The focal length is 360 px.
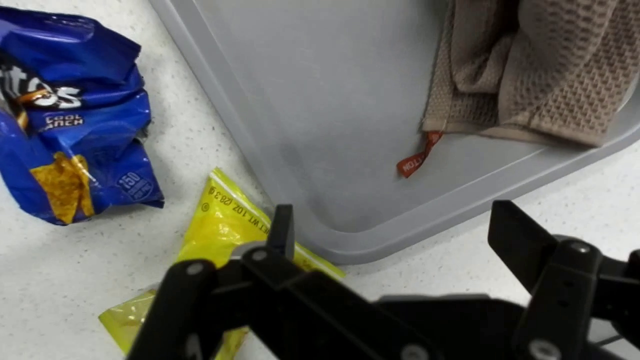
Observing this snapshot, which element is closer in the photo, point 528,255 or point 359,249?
point 528,255

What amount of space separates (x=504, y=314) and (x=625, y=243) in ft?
1.095

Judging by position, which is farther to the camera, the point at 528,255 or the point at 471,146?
the point at 471,146

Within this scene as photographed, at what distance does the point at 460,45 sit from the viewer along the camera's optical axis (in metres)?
0.234

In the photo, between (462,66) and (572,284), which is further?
(462,66)

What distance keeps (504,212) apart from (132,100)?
8.42 inches

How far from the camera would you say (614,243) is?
32.7cm

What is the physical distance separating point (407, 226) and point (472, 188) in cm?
5.9

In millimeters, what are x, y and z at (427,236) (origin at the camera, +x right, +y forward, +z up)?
(82, 287, -48)

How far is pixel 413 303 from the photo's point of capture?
3.58 inches

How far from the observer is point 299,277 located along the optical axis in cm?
9.6

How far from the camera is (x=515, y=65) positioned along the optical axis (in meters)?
0.226

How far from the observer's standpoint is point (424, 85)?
0.258 meters

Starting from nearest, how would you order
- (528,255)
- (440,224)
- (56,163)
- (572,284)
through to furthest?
(572,284)
(528,255)
(56,163)
(440,224)

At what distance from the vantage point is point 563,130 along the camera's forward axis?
268mm

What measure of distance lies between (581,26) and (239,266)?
194 mm

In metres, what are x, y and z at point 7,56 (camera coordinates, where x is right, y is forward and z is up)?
(-0.160, 0.184, 0.060)

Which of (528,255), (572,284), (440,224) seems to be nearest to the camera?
(572,284)

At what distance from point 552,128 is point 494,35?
9.0 cm

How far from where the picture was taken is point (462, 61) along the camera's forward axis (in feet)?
0.797

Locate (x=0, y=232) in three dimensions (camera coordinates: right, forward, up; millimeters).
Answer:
(-243, 275, -43)

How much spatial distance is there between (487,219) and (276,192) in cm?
17.9

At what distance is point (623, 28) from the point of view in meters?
0.231
